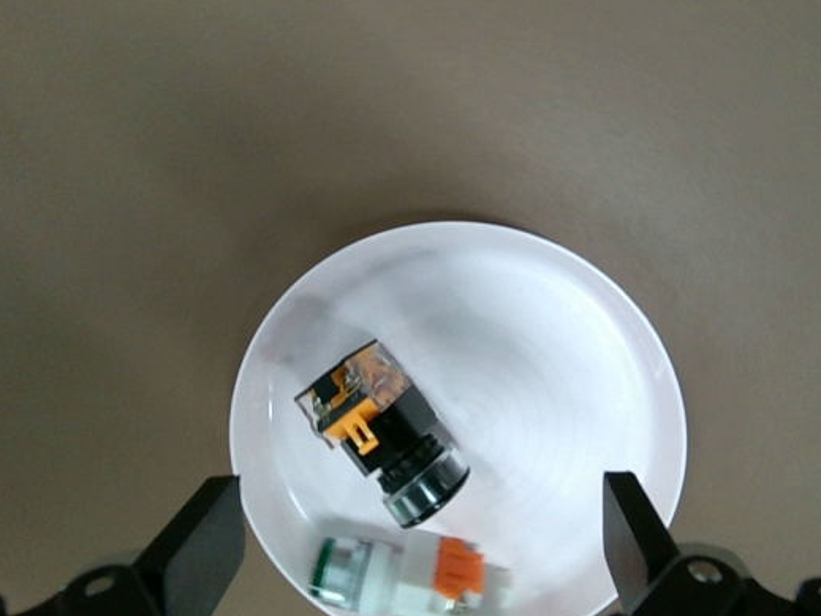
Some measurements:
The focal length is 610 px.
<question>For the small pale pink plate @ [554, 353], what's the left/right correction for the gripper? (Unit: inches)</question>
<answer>2 in to the right</answer>
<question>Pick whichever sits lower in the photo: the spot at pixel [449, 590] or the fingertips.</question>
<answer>the spot at pixel [449, 590]</answer>
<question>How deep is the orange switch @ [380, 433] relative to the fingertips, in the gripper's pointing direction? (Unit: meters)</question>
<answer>0.06 m</answer>
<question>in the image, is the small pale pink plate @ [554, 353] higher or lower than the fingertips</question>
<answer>higher</answer>
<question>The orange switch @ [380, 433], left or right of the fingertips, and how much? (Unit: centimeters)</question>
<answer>2 cm to the left</answer>
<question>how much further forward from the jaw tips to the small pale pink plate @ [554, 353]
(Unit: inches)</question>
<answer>4 in</answer>
